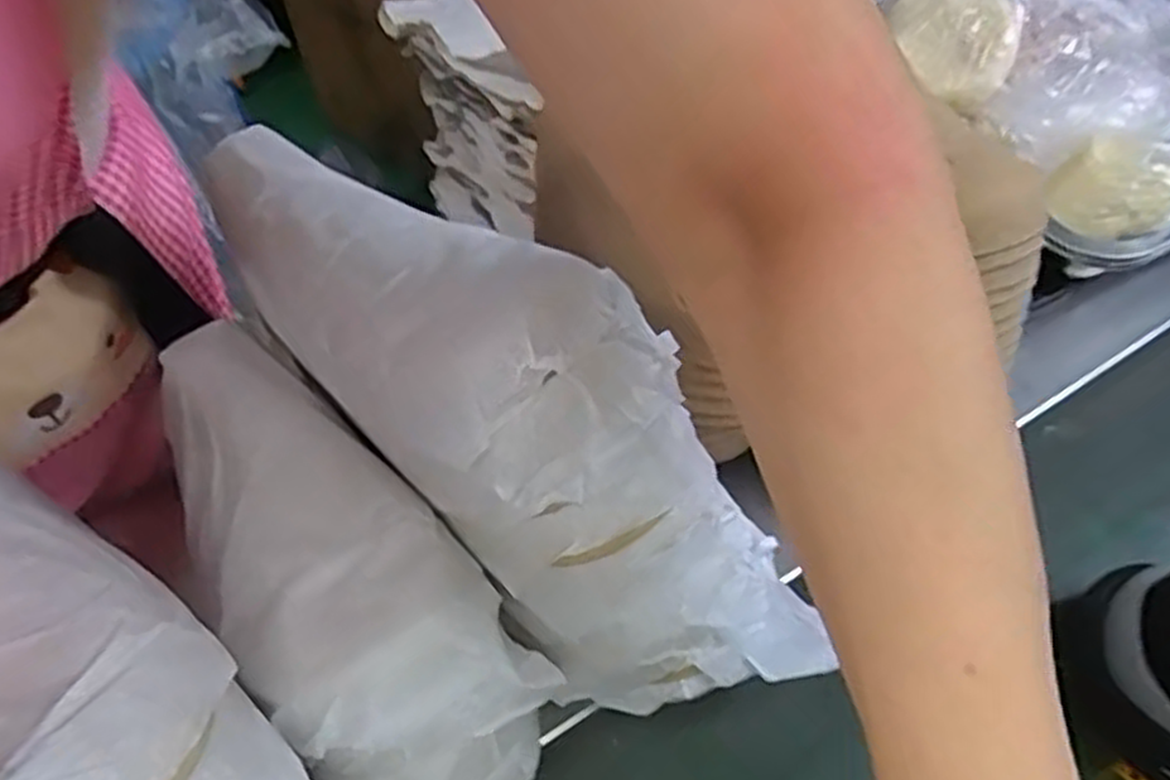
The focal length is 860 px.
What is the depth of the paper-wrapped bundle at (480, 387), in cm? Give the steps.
Endpoints: (264, 128), (719, 690)
True span ≈ 27.1 cm
Span in the image = √((719 − 264)² + (690 − 128)²) = 723 px
Distance from the camera = focal length × true span ÷ span in the image = 860 × 27.1 ÷ 723 = 32.2 cm
